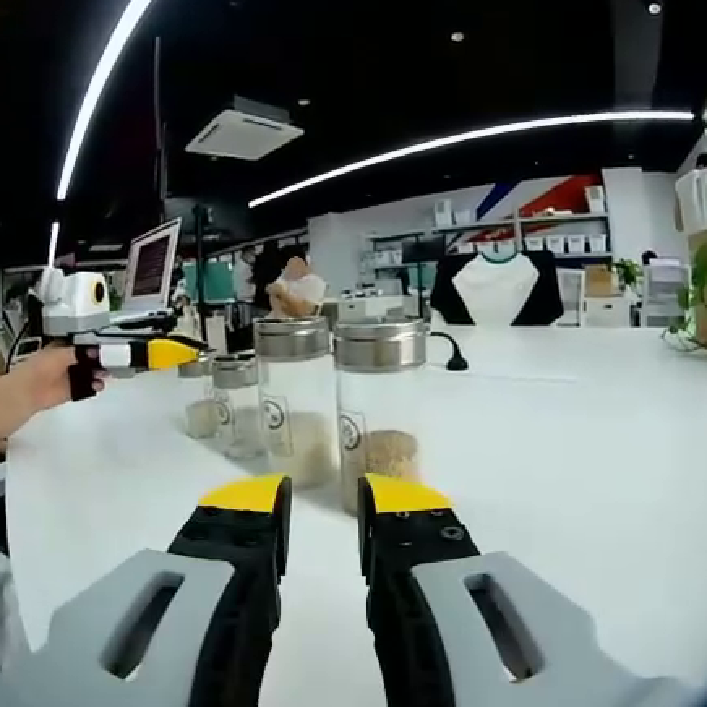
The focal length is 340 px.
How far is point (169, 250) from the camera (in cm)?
83.1
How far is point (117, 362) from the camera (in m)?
0.288
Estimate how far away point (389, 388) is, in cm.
18.1
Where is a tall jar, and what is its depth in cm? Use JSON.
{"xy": [380, 355], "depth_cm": 17.9}
